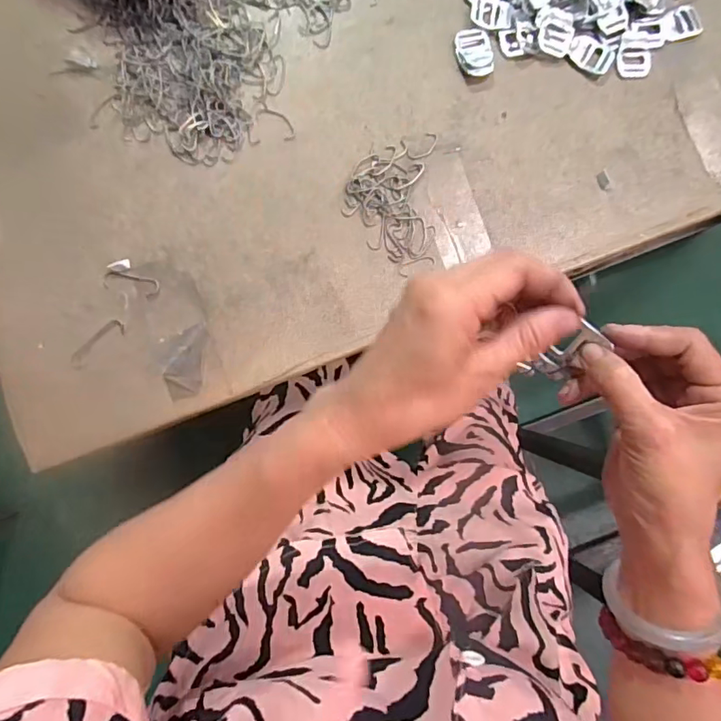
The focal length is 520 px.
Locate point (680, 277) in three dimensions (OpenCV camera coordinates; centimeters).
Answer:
(88.0, -23.0, 141.0)

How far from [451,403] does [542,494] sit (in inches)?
18.15

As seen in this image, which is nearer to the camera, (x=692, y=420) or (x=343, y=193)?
(x=692, y=420)

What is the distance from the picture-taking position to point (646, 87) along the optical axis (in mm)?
450

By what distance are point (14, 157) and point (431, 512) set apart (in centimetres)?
49.4

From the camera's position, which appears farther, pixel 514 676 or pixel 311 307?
pixel 311 307

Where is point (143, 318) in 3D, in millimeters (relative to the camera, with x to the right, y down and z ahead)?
(-180, -36, 433)

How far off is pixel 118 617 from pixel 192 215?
11.80 inches

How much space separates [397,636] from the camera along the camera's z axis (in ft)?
1.181

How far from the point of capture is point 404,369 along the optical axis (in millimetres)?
233

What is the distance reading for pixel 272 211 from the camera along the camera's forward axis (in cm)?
43.8

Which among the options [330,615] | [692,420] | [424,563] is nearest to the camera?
[692,420]

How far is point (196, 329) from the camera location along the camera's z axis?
43.1 cm

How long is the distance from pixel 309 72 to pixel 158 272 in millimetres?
219

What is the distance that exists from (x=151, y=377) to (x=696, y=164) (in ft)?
1.642

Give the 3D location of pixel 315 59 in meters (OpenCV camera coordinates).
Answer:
(-0.040, -0.267, 0.445)

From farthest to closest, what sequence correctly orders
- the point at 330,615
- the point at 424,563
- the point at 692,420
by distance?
the point at 424,563, the point at 330,615, the point at 692,420

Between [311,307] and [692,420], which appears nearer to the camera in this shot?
[692,420]

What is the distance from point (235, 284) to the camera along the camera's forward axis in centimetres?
43.5

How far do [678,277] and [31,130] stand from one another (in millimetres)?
1513

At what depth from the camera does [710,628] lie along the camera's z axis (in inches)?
11.02

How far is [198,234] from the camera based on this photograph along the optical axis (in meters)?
0.436

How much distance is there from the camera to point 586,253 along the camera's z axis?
441 millimetres
